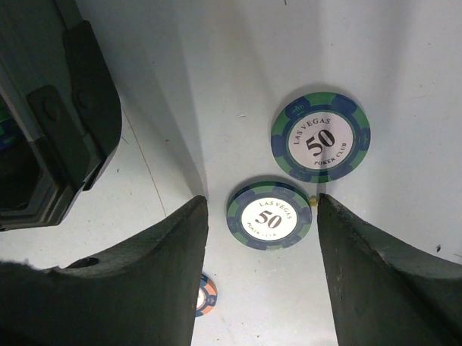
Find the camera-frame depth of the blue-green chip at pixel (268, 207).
15.2 centimetres

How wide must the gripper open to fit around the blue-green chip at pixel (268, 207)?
4.0 centimetres

